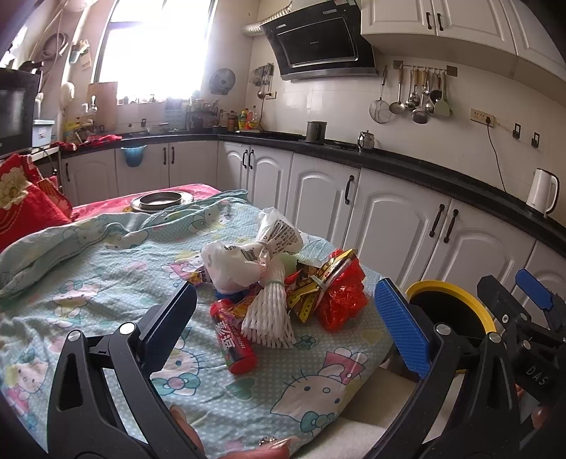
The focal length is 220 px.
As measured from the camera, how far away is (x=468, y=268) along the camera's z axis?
56.4 centimetres

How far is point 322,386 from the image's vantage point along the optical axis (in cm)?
18.0

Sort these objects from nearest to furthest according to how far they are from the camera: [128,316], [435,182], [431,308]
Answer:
1. [128,316]
2. [431,308]
3. [435,182]

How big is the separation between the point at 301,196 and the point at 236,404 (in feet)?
3.359

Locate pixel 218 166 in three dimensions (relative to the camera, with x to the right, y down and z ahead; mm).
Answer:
(-521, -477, 1682)

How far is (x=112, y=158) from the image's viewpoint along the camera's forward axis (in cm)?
108.0

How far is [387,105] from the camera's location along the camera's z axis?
3.634 ft

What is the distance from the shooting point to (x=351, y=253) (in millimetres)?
292

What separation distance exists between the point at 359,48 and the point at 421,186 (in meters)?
1.037

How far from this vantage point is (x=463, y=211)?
1.827 ft

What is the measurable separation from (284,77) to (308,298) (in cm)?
192.8

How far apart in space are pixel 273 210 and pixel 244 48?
2499 mm

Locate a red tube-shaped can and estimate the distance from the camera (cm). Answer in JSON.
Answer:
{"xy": [234, 339], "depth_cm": 19.6}

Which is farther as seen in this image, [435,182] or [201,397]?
[435,182]

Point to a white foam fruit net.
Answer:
[271, 314]

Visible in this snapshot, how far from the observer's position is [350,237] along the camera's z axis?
3.102ft

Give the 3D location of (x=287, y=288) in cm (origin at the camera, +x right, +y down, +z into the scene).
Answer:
(0.7, 8.3, 27.5)

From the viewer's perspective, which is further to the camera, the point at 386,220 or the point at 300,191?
the point at 300,191

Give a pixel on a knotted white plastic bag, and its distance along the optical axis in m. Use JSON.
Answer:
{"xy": [244, 258], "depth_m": 0.248}

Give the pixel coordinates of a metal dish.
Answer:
[161, 200]

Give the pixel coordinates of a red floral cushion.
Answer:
(21, 208)

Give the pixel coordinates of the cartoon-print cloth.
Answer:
(88,282)

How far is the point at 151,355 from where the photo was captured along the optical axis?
0.058m
